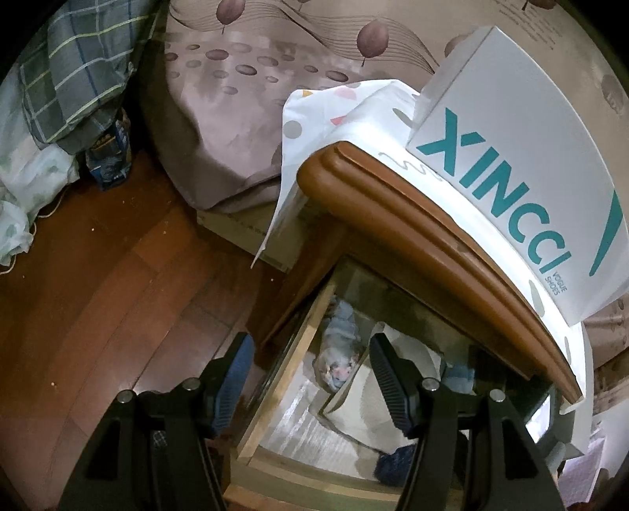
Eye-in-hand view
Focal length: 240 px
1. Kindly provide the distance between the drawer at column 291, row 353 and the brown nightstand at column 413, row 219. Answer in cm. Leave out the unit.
16.2
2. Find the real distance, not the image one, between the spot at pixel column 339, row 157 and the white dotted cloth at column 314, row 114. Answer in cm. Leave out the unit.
30.9
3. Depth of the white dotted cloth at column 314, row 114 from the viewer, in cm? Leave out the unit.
34.3
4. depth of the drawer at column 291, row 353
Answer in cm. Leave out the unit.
21.6
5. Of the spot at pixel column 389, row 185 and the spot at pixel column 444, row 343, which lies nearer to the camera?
spot at pixel column 389, row 185
